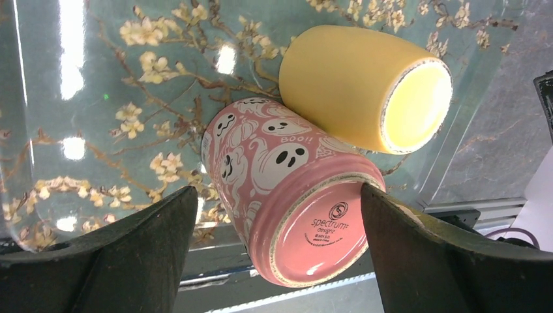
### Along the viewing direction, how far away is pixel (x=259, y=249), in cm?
13.2 cm

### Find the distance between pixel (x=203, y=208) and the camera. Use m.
0.249 m

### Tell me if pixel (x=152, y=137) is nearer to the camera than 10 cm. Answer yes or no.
No

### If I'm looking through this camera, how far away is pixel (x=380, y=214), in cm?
11.9 cm

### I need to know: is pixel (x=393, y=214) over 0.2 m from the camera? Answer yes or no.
No

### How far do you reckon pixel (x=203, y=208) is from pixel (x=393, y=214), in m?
0.183 m

